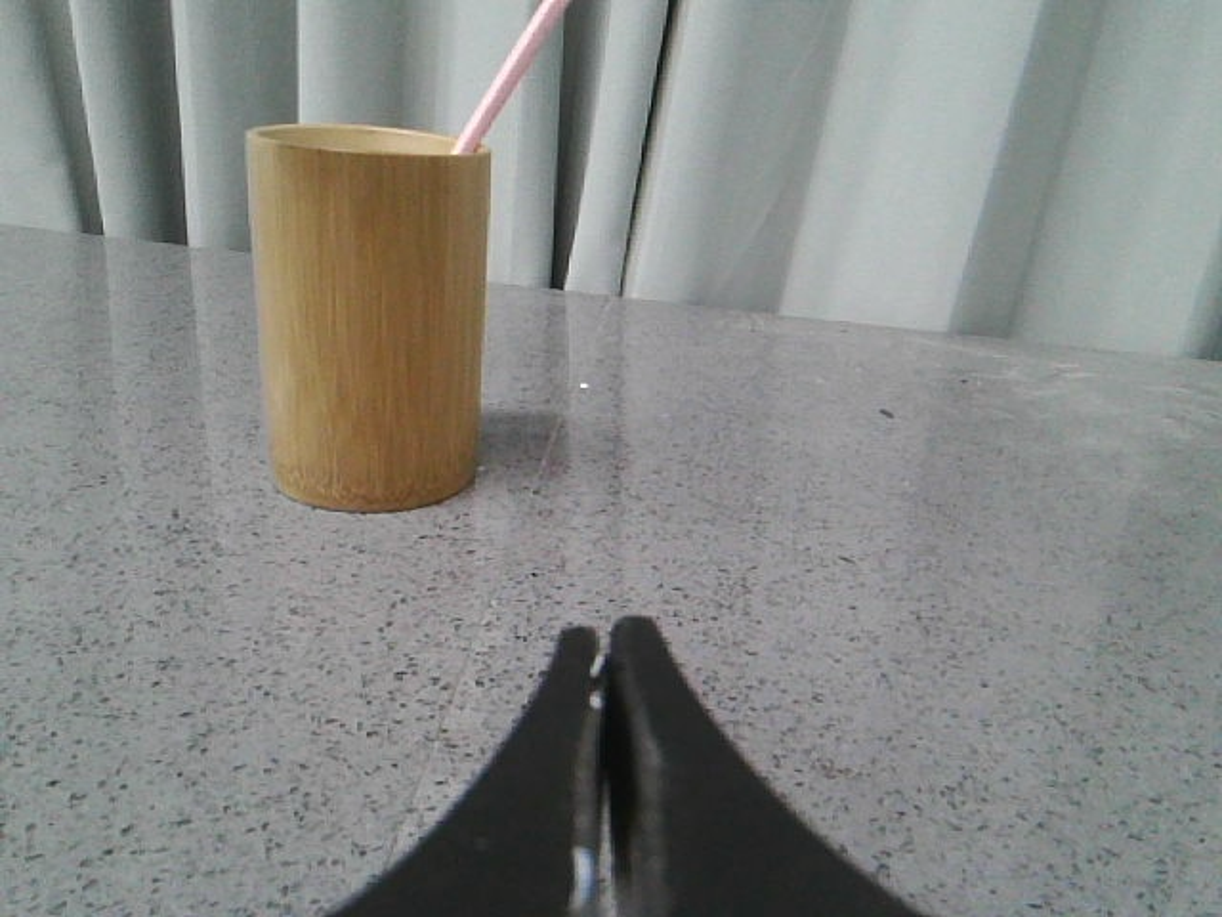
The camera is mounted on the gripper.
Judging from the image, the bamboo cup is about 14.7 cm long.
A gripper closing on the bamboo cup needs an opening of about 7.6 cm.
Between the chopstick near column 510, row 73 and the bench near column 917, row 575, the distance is 23.3 cm.
